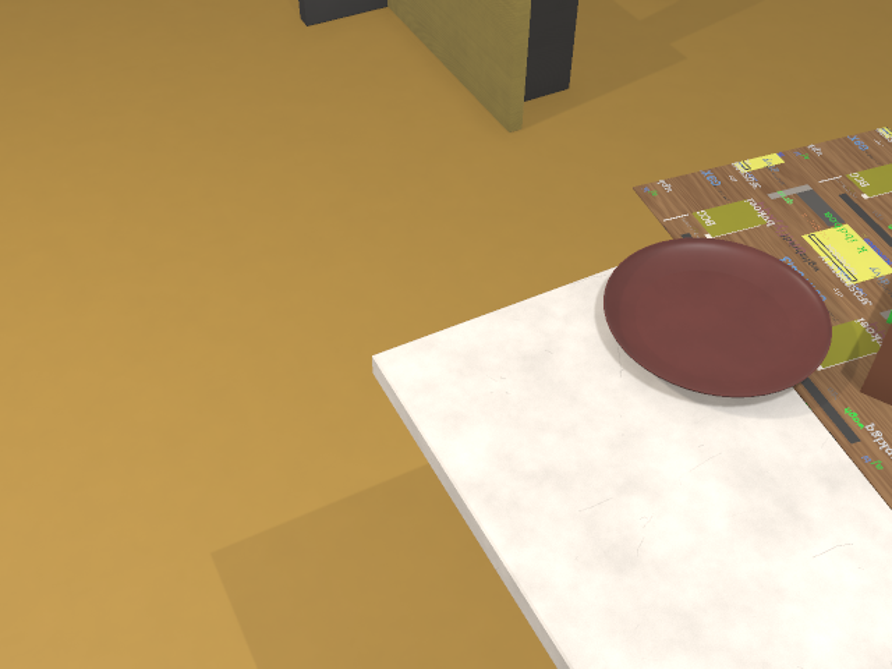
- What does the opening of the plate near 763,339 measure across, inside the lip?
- approx. 0.211 m
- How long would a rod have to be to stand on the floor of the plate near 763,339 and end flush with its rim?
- approx. 0.015 m
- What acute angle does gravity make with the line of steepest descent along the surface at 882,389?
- approx. 0 degrees
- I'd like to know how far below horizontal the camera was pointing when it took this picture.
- approx. 46 degrees
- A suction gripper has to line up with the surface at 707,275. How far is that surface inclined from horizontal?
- approx. 2 degrees
